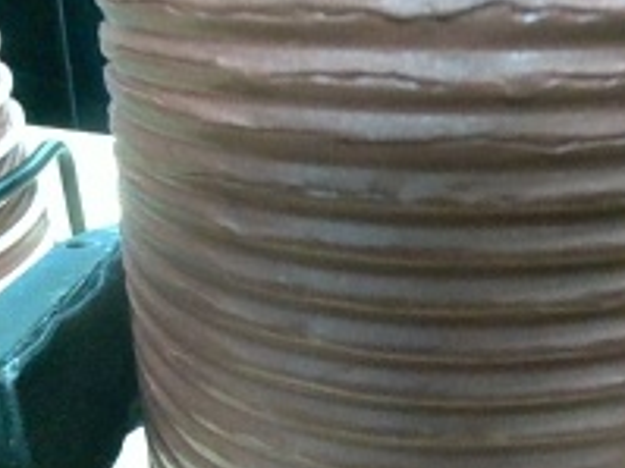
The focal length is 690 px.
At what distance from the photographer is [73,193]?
27.1 centimetres

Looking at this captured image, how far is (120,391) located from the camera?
84 millimetres

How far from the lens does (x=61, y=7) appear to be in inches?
54.56

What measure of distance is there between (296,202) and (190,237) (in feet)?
0.038

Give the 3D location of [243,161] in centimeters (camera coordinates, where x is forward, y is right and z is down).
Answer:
(5.3, -0.5, -0.6)

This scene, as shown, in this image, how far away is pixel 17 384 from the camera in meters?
0.065

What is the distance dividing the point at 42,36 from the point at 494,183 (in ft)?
5.041

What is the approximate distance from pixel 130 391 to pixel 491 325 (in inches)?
2.03

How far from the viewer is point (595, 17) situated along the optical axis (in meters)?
0.045

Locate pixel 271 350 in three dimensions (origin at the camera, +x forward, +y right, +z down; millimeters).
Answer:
(57, -3, 9)

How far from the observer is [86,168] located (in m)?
0.494

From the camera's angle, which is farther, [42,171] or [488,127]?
[42,171]

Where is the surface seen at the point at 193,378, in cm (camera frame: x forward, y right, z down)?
(6.4, -1.1, 1.3)

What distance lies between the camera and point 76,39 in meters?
1.417

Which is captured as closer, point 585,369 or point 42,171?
point 585,369

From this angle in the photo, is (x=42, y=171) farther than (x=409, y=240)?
Yes

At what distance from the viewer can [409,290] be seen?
0.051 m

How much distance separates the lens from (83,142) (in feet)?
1.723

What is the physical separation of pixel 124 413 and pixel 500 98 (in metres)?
0.062

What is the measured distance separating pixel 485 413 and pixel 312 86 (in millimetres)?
29

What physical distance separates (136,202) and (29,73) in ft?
5.120
